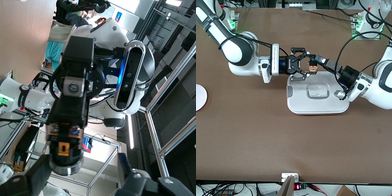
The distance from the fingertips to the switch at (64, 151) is 38 mm.
